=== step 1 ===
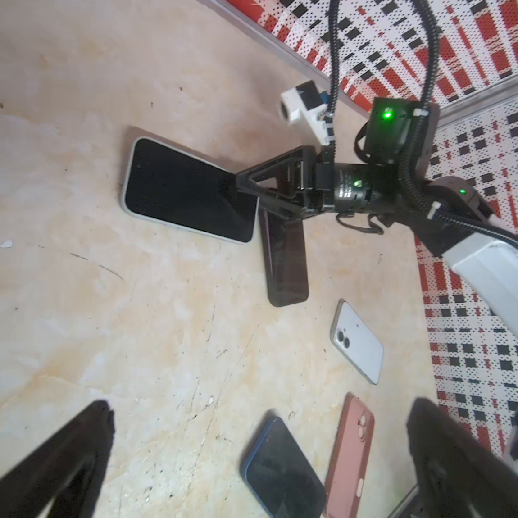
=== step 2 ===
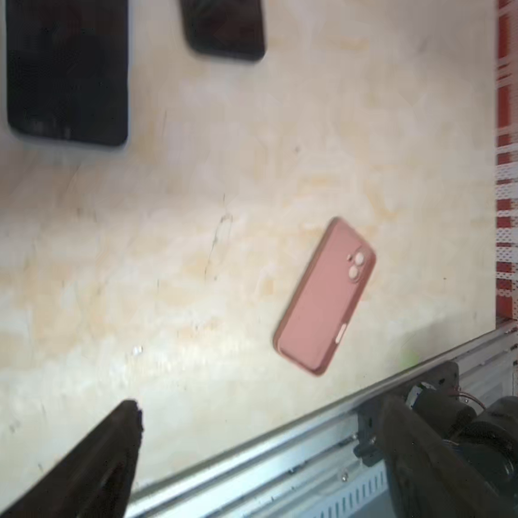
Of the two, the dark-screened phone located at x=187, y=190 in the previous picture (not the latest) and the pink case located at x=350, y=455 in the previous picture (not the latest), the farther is the pink case.
